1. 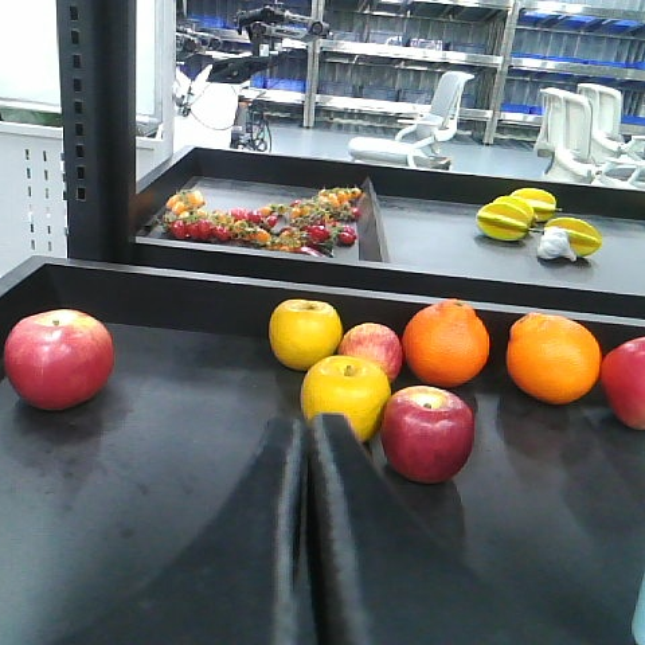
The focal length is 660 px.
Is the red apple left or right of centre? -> Right.
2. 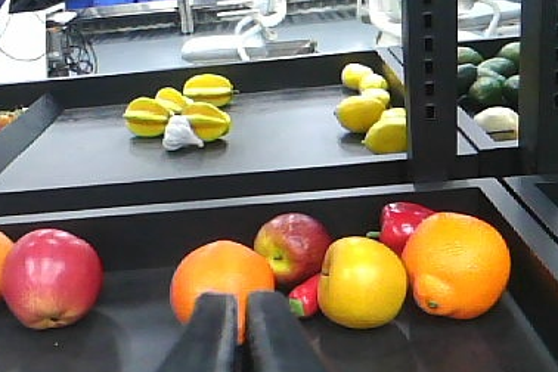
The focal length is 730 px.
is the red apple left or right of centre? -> Left.
